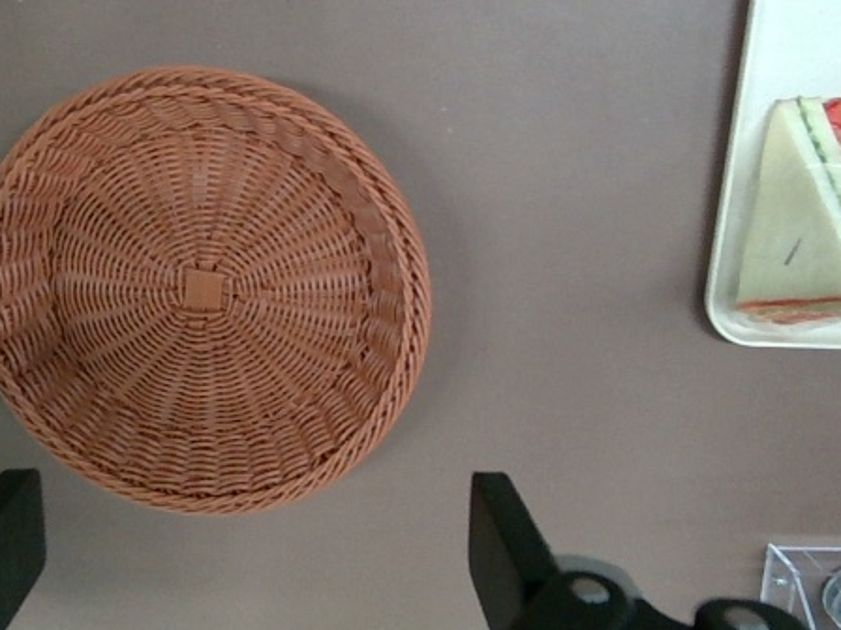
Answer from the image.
(1) How far must the fingertips go to be at the basket at (199, 289), in cm? Tell me briefly.
Solution: Around 33.8 centimeters, I'd say.
